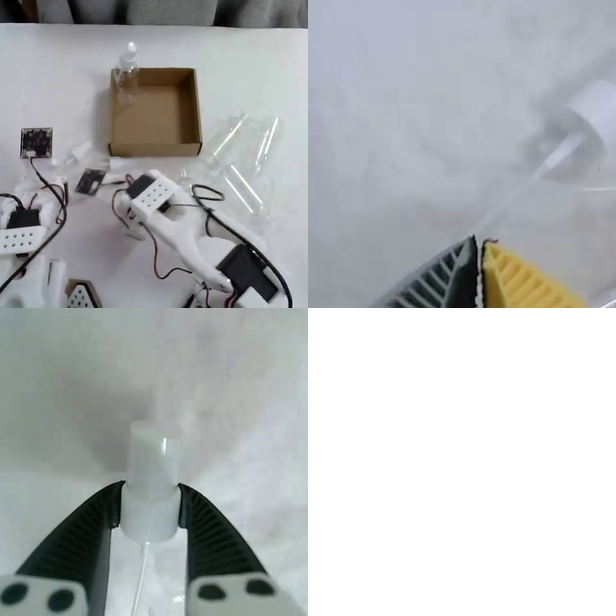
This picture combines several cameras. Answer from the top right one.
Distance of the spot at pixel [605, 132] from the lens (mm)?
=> about 161mm
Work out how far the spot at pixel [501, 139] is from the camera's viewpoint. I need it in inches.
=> about 7.1in
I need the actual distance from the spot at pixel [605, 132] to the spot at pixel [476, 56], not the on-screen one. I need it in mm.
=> about 66mm
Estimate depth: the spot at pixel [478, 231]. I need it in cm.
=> about 17.0cm
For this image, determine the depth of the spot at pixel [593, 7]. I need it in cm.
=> about 19.0cm
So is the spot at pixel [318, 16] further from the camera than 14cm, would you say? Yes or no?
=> yes
